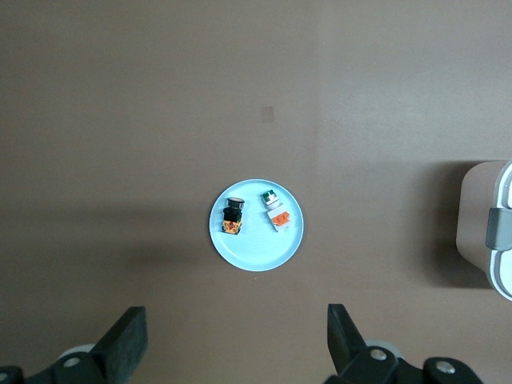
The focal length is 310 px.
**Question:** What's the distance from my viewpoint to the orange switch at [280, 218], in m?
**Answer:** Around 0.59 meters.

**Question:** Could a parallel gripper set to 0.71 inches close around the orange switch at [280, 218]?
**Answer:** Nope.

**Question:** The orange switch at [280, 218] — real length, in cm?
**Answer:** Around 8 centimeters.

